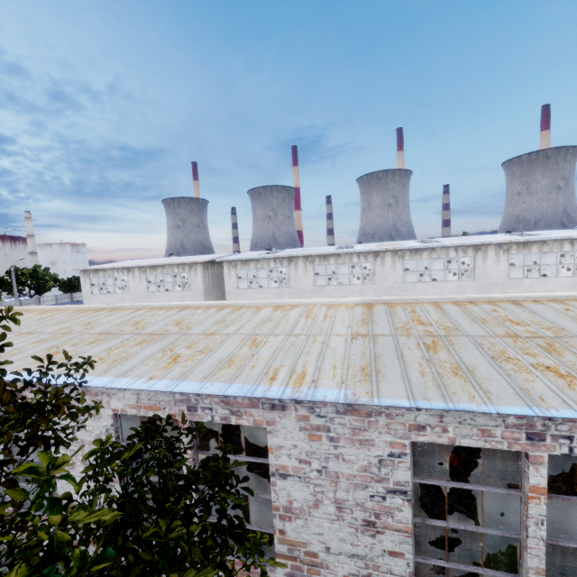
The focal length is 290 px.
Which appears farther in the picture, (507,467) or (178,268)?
(178,268)

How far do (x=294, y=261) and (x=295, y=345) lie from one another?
20.9 m

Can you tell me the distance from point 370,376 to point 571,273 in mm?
31816

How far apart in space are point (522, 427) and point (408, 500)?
7.39ft

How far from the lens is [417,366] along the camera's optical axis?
5.84m

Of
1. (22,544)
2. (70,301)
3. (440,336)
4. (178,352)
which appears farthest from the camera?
(70,301)

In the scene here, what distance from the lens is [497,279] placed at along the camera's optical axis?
23797mm

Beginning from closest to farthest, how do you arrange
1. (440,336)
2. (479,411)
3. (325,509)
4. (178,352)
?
1. (479,411)
2. (325,509)
3. (440,336)
4. (178,352)

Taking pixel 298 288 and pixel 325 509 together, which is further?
pixel 298 288

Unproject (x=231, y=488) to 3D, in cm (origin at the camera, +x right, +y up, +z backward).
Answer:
(-65, -227, -328)

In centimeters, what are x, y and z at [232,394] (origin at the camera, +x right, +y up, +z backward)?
(-106, -200, -545)

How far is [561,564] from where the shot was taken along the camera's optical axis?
6680 mm

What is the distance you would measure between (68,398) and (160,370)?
433 cm

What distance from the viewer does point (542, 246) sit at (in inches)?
896

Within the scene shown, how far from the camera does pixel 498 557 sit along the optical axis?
544 centimetres

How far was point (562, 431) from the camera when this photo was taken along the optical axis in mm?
4352

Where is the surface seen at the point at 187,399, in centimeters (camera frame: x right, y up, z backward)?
(-209, -231, -599)

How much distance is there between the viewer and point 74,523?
294 centimetres

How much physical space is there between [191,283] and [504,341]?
94.9 ft

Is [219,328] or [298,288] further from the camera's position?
[298,288]

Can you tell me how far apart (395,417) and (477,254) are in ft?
78.9

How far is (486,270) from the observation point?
23.9 metres

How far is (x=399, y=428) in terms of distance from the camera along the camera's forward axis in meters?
4.96
